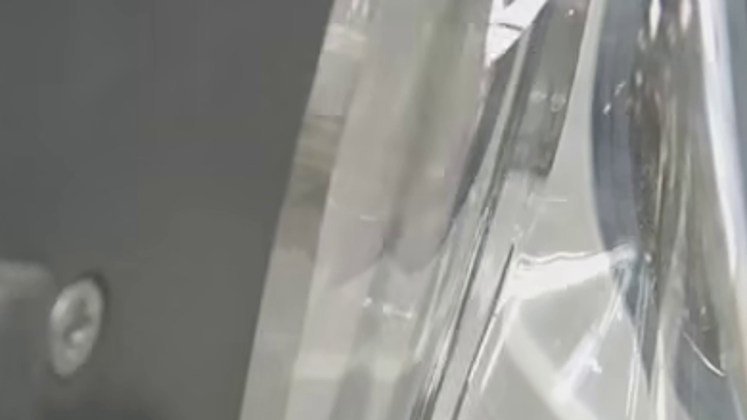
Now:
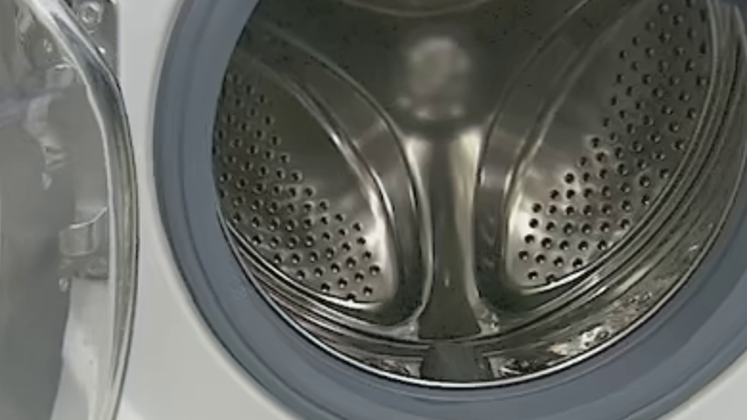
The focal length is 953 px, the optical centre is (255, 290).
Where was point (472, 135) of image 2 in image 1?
out of view
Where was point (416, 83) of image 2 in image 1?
out of view
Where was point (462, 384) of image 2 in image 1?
out of view
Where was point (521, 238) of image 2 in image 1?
out of view
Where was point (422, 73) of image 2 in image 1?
out of view
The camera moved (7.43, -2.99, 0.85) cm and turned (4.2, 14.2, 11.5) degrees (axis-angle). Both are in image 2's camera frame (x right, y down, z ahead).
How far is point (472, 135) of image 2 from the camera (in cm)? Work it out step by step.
Same point in image 1: out of view, so can't triangulate
Estimated depth ≈ 70.7 cm
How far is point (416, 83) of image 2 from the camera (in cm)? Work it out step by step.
Same point in image 1: out of view, so can't triangulate
Estimated depth ≈ 68.3 cm
